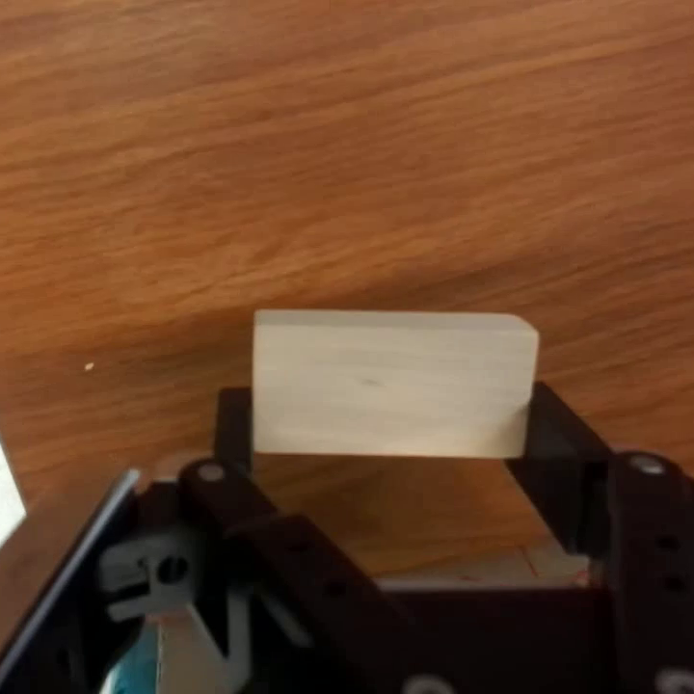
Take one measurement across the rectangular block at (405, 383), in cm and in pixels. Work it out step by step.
Physical span ≈ 6.0 cm
Opposite edges: (253, 380), (531, 387)
Apparent span = √((531 − 253)² + (387 − 380)²) = 278 px
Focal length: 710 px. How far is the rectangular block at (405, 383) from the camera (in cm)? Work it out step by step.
Distance from the camera = focal length × physical span ÷ apparent span = 710 × 6.0 ÷ 278 = 15.3 cm
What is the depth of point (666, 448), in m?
0.224
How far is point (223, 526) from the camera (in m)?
0.104
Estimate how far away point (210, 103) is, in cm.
19.0
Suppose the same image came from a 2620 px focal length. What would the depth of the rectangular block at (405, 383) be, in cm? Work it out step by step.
Distance from the camera = focal length × physical span ÷ apparent span = 2620 × 6.0 ÷ 278 = 56.5 cm
